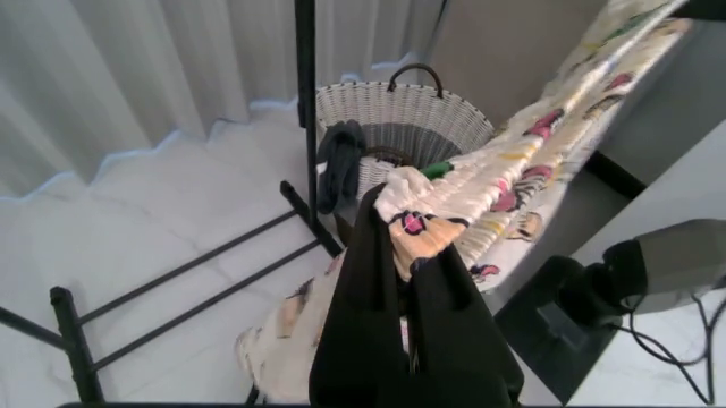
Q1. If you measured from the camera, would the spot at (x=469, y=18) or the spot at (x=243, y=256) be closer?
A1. The spot at (x=243, y=256).

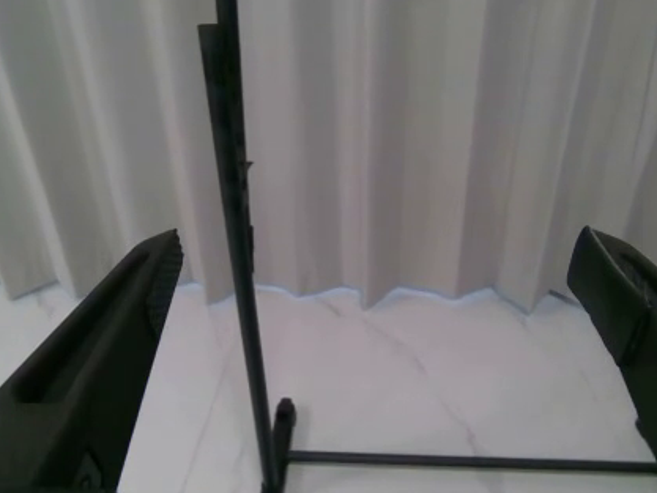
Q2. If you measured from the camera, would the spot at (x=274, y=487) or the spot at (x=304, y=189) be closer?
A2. The spot at (x=274, y=487).

